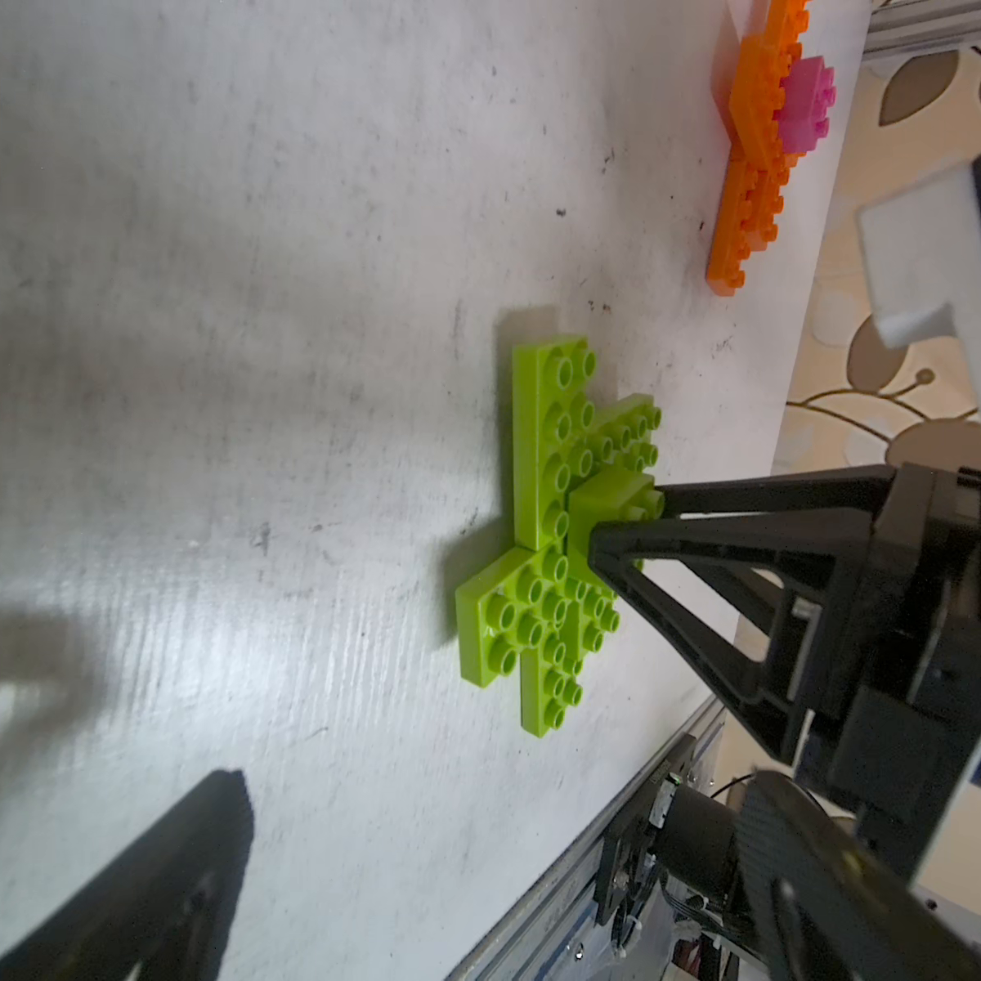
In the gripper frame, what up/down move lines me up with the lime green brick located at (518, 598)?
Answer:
You'd move 2.1 cm down.
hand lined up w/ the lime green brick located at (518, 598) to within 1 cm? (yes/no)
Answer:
no
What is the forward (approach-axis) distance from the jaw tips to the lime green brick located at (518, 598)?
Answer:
About 8.1 cm, forward only.
